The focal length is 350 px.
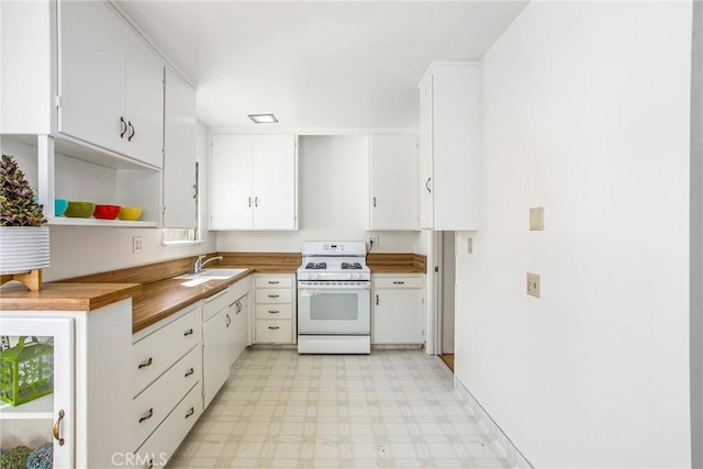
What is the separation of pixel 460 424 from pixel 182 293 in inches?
79.4

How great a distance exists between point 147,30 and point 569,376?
2.71 meters

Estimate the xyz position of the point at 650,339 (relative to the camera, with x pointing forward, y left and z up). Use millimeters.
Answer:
(1059, -899, -317)

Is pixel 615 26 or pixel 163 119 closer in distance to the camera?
pixel 615 26

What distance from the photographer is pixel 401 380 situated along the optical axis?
3.06 metres

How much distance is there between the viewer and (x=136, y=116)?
1.94m

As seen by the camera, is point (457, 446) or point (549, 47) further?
point (457, 446)

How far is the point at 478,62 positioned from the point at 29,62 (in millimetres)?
2348

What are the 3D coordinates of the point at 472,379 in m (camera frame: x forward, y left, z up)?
(2.46, -0.85, -1.01)

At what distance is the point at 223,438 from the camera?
2180 mm

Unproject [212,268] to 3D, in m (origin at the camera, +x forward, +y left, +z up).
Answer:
(3.96, 1.56, -0.38)

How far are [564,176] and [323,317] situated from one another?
274 cm

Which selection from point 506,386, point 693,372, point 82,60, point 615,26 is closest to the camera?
point 693,372

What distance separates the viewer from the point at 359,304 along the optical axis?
3.69 m

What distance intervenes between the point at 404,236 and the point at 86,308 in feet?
11.4

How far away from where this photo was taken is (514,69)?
189cm

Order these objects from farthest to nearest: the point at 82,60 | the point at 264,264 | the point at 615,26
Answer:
the point at 264,264
the point at 82,60
the point at 615,26

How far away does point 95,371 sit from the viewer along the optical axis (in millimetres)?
1219

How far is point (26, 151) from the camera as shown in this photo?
1566 millimetres

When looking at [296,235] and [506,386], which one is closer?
[506,386]

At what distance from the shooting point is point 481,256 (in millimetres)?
2307

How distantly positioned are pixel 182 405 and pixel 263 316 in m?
1.80

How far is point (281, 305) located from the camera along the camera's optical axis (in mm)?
3814
